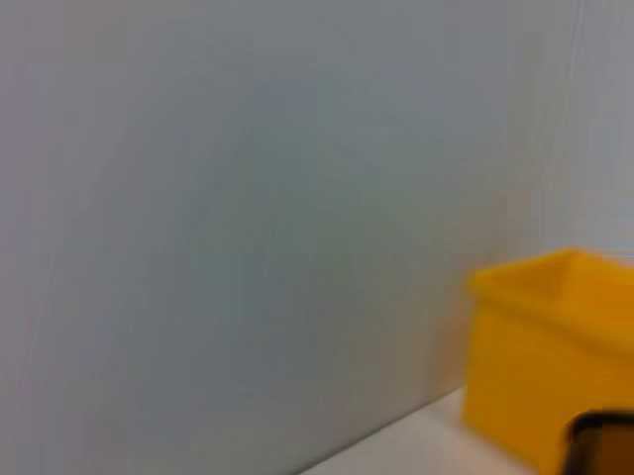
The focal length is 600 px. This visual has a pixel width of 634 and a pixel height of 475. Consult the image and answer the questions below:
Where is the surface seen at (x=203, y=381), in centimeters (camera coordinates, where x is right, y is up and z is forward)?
(-5.6, -7.5, 32.0)

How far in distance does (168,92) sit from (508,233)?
31.7 cm

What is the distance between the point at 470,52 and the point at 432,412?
0.264m

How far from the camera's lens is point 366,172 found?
355 millimetres

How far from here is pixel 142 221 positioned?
0.887 ft

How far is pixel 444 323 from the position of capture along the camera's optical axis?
461 mm

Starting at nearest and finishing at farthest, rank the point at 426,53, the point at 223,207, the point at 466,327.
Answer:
1. the point at 223,207
2. the point at 426,53
3. the point at 466,327

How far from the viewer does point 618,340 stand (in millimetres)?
369

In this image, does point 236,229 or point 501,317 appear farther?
point 501,317

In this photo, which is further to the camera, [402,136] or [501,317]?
[501,317]

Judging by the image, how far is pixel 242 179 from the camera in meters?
0.299

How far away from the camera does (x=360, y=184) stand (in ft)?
1.163

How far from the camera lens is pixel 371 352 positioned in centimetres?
41.1

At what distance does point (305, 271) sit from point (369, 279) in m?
0.058

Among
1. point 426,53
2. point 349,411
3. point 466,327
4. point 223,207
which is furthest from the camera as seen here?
point 466,327

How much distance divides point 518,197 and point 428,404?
0.178m

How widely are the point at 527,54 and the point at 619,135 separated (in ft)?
0.623

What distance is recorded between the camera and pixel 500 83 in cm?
41.5

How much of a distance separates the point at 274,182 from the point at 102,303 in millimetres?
103

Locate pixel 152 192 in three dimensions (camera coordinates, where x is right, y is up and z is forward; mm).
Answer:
(-70, 21, 269)

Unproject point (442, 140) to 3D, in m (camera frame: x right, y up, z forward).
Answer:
(0.086, 0.065, 0.393)

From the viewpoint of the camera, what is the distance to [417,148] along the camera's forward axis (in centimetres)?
37.9

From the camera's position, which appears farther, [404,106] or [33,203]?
[404,106]
